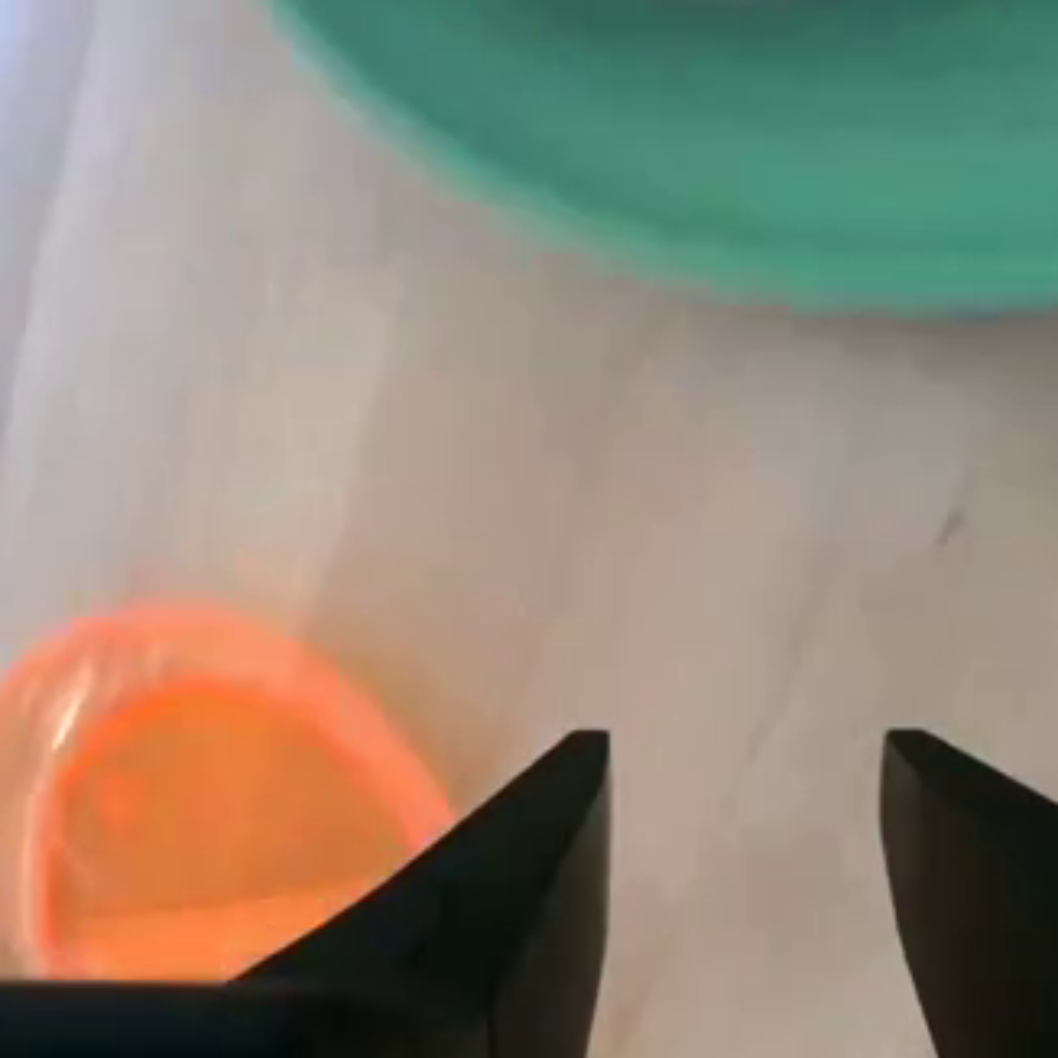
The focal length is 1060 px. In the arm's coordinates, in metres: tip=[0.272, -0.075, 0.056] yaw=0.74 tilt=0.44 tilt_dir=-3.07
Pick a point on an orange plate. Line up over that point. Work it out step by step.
Orange plate: at (170, 790)
Spot straight below the gripper: (859, 667)
Offset right in the picture ≈ -0.155 m
Offset up in the picture ≈ -0.036 m
Picture right, in the arm's axes = (cos(yaw), sin(yaw)) = (cos(0.74), sin(0.74)) = (0.738, 0.674)
Picture up, in the arm's axes = (-sin(yaw), cos(yaw)) = (-0.674, 0.738)
Move = offset right * picture right + offset up * picture up = -0.155 * (0.738, 0.674) + (-0.036) * (-0.674, 0.738) = (-0.090, -0.131) m
Goal = tip + move = (0.272, -0.075) + (-0.090, -0.131) = (0.182, -0.206) m
Length of the move = sqrt((-0.090)^2 + (-0.131)^2) = 0.159 m
Lined up to begin with (within 0.02 m)? 0.159 >= 0.02, so no
